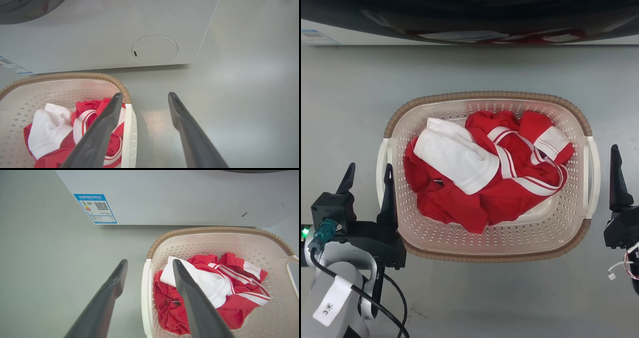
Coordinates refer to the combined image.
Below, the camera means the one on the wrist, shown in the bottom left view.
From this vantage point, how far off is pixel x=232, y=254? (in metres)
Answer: From where the picture was taken, pixel x=232, y=254 is about 0.278 metres away.
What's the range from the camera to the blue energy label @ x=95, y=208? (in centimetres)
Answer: Measured from the camera, the blue energy label @ x=95, y=208 is 30.3 centimetres away.
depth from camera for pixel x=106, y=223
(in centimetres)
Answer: The camera is separated from pixel x=106, y=223 by 36.5 centimetres.
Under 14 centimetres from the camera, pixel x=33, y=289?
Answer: No
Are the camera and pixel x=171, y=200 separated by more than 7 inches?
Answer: Yes
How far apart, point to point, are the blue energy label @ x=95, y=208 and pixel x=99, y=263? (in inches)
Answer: Measured point to point, the blue energy label @ x=95, y=208 and pixel x=99, y=263 are 6.3 inches apart.
